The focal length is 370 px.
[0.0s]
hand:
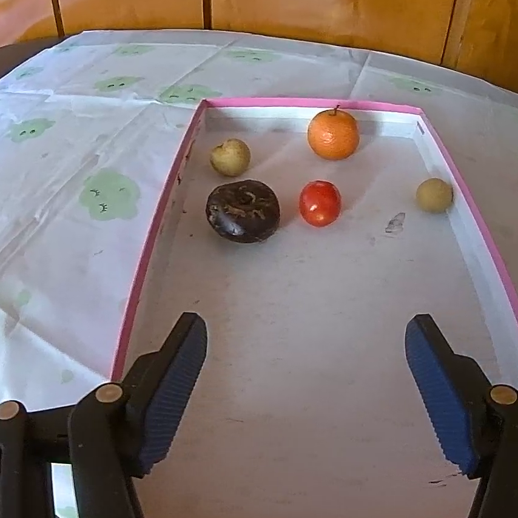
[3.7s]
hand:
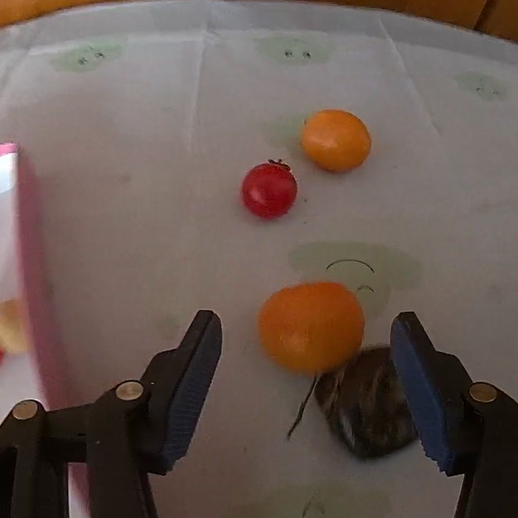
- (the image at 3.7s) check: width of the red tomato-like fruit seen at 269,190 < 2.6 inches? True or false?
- True
